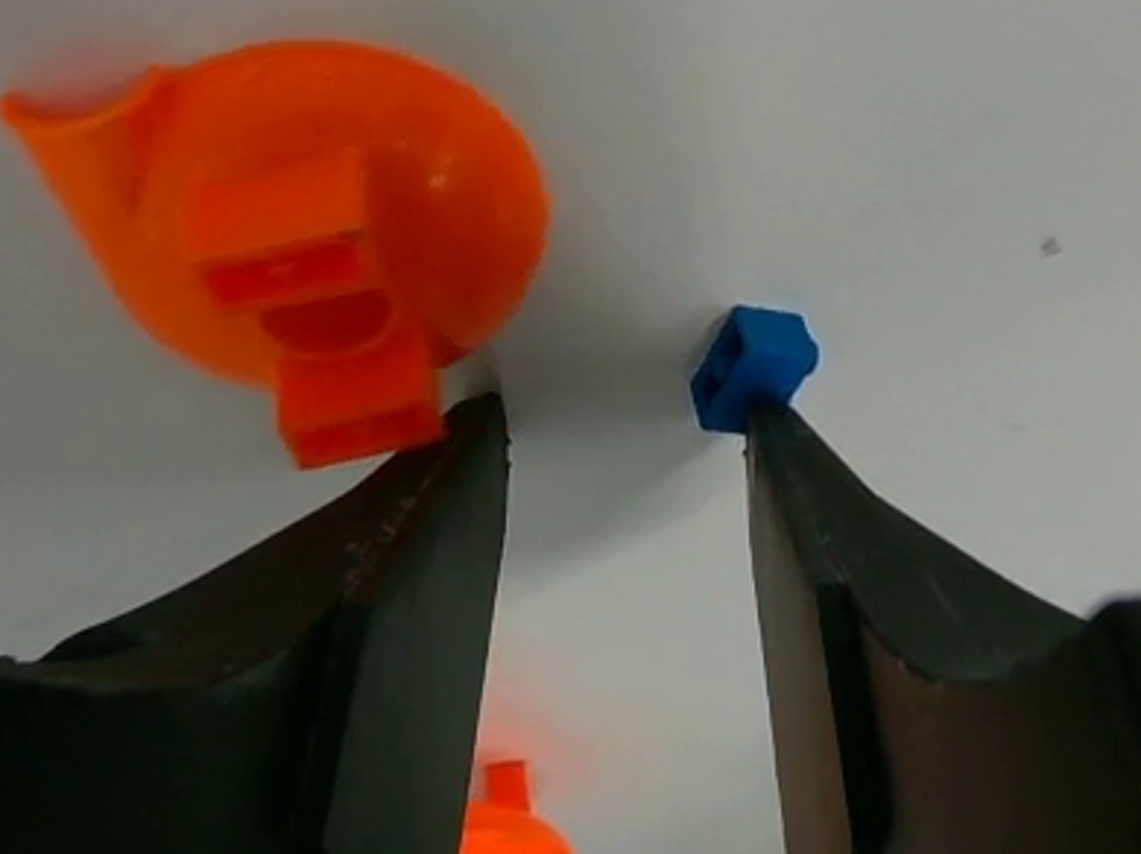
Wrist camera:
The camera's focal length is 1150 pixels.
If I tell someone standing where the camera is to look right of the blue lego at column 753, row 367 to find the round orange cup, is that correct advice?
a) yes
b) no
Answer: b
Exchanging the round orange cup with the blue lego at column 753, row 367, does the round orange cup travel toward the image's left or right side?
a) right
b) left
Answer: a
